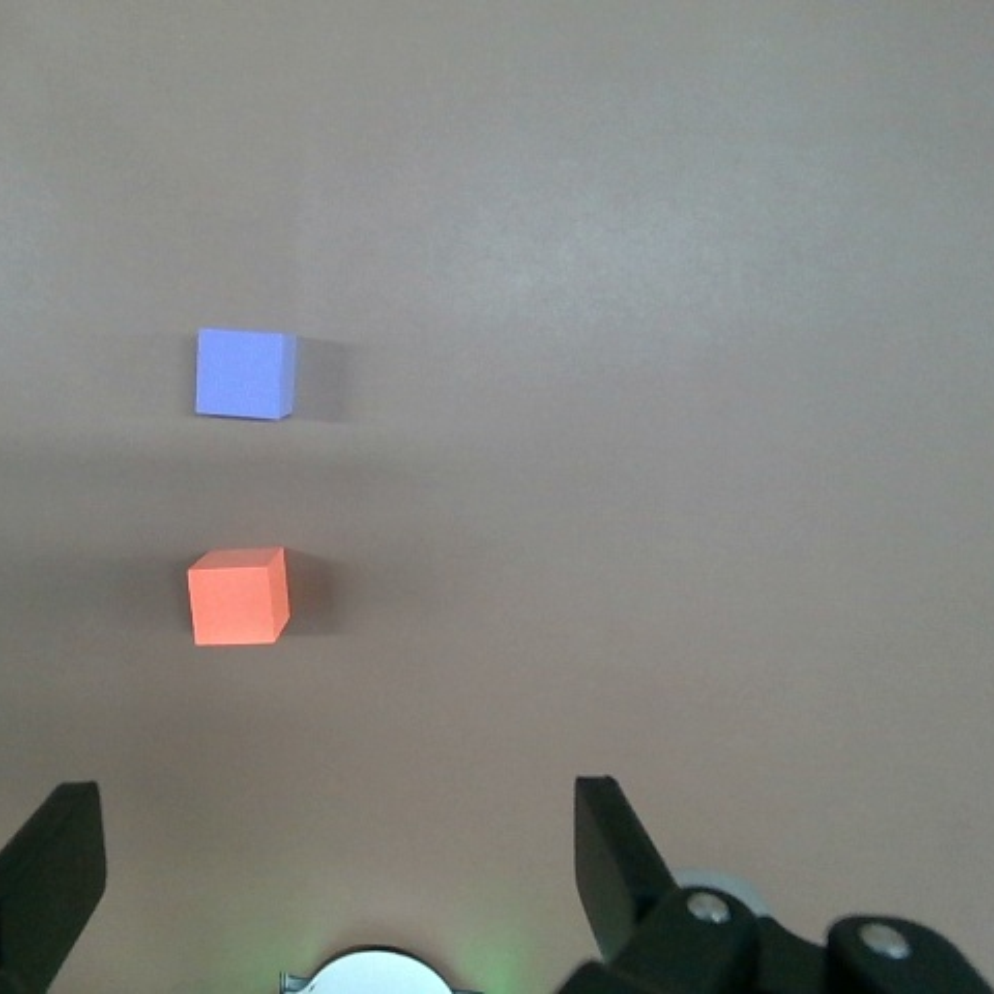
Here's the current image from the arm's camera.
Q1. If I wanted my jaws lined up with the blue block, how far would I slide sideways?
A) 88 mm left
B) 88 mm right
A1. A

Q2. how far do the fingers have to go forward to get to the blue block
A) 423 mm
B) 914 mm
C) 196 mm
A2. A

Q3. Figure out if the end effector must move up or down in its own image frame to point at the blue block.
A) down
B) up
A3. B

